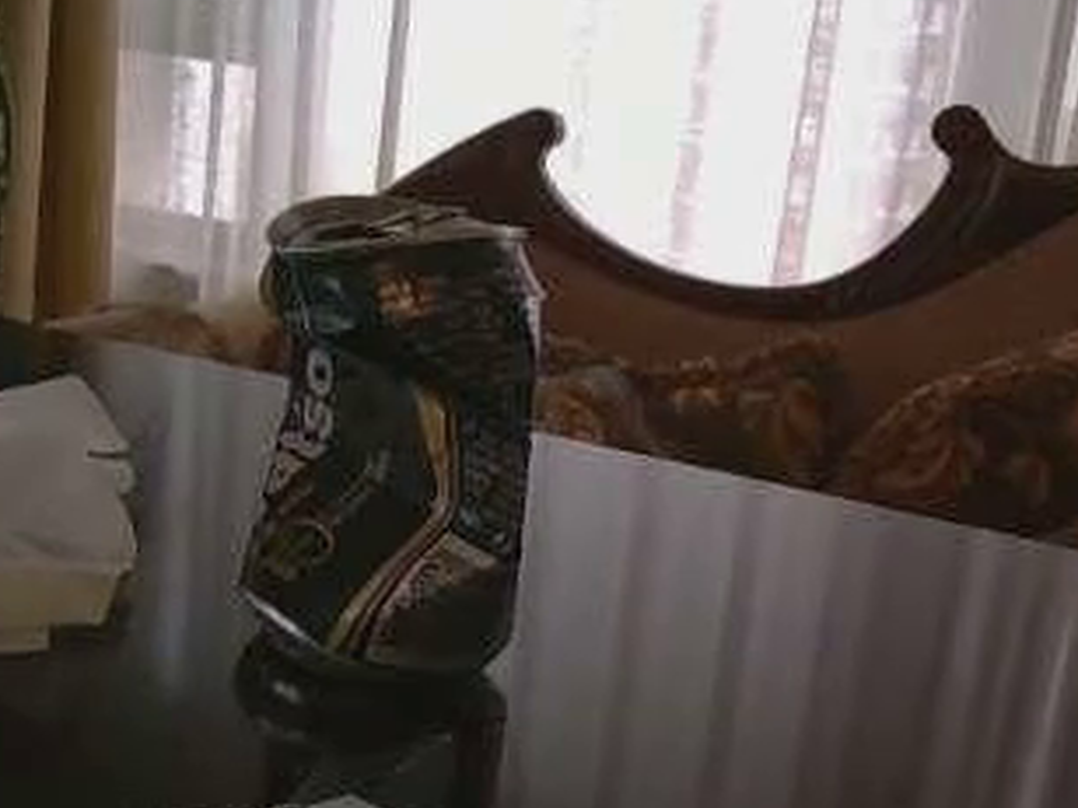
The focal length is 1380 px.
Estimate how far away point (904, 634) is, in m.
0.37
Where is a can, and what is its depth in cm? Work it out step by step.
Pixel: (386, 543)
Edges: (375, 668), (409, 204)
Size in the image = √((409 − 375)² + (668 − 204)²) = 465 px
True size ≈ 9.8 cm
Depth = focal length × true size / size in the image = 1380 × 9.8 / 465 = 29.1 cm
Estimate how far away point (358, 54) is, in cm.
248.9
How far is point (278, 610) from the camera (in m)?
0.29
